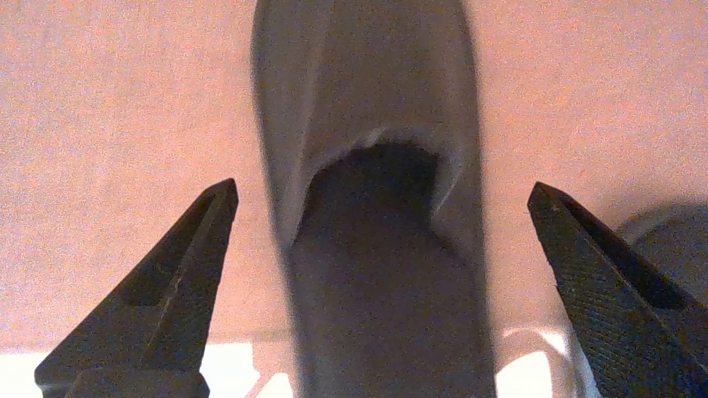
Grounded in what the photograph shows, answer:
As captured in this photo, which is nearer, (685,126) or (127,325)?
(127,325)

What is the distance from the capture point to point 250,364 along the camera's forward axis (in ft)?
0.579

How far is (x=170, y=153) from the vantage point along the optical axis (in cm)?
20.5

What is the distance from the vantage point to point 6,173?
0.658ft

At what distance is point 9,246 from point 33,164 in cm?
4.4

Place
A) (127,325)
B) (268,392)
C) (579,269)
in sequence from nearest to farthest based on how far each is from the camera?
(127,325)
(579,269)
(268,392)

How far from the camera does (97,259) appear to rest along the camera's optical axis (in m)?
0.191

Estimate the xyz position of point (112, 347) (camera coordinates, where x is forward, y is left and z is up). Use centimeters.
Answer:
(6.5, 4.2, -2.6)

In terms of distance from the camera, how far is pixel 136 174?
0.203 metres

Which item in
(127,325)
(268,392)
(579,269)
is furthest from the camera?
(268,392)

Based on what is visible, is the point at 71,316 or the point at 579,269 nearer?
the point at 579,269

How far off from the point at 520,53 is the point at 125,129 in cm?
22.4

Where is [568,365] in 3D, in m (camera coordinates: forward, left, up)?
(0.182, -0.106, -0.082)

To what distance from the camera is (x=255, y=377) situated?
176mm

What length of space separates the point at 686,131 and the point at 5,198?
35.9cm

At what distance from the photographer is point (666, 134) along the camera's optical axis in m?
0.196

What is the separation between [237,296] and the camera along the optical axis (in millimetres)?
183

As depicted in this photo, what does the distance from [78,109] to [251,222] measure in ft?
0.387

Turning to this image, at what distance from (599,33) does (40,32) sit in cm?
31.4

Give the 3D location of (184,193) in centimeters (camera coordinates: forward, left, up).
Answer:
(20.0, 8.9, 0.3)

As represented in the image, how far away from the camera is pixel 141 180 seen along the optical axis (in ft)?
0.665

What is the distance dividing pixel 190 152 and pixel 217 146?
0.049 feet
